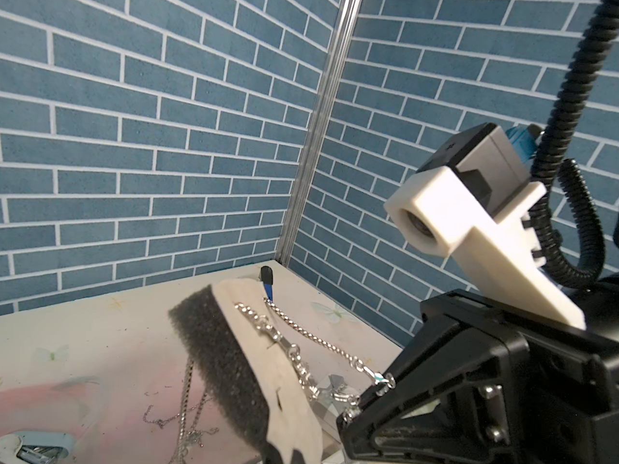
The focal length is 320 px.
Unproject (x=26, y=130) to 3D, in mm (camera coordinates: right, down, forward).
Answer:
(-384, -128, 428)

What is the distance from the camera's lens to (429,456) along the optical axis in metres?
0.138

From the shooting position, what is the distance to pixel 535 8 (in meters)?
0.629

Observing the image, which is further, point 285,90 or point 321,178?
point 321,178

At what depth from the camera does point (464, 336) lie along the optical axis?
149mm

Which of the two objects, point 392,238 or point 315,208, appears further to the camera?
point 315,208

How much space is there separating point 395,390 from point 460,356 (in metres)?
0.031

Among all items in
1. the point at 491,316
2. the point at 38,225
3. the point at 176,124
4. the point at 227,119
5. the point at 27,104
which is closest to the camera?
the point at 491,316

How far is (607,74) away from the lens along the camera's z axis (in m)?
0.578

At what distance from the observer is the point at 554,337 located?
0.138 metres

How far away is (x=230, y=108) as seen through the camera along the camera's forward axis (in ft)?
2.180

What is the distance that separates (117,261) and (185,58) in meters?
0.357

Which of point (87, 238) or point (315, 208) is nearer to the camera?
point (87, 238)

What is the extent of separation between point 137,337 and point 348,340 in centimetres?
41.0

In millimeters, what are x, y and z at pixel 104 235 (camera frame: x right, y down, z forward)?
(-366, 8, 553)

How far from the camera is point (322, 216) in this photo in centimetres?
89.6

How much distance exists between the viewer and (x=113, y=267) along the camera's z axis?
23.06 inches

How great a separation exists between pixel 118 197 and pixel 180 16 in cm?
28.8

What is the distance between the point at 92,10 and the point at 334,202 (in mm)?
592

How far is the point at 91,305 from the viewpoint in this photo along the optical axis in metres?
0.521

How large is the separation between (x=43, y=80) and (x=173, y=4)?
216mm

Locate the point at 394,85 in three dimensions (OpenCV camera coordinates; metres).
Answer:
(0.181, -0.295, 0.773)

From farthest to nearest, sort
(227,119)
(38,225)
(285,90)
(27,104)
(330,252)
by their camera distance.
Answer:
(330,252) > (285,90) > (227,119) > (38,225) > (27,104)
